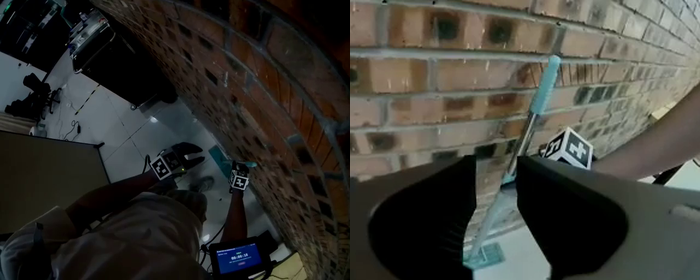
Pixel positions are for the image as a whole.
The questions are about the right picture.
The distance from the camera to pixel (545, 54) exceeds that to pixel (404, 100) by 6 cm.
The distance from the camera to pixel (583, 107) exceeds that to pixel (350, 178) by 19 cm.
The distance from the camera to pixel (504, 110) exceeds that to pixel (551, 29) by 8 cm.
As the crow flies, pixel (545, 54) to pixel (404, 100) is 22 cm.
